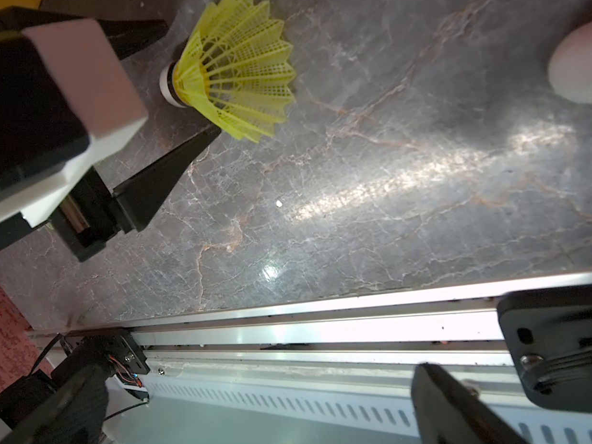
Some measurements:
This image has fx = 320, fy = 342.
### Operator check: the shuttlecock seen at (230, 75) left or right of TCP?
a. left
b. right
a

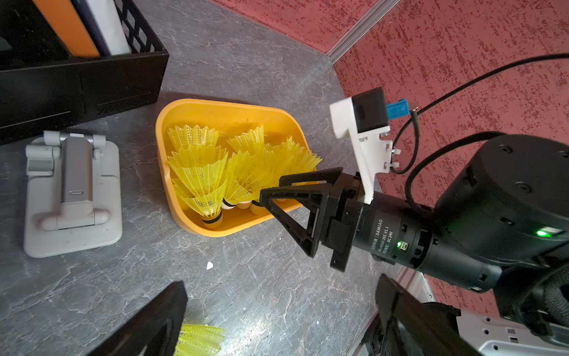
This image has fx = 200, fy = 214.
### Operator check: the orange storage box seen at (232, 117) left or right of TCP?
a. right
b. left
b

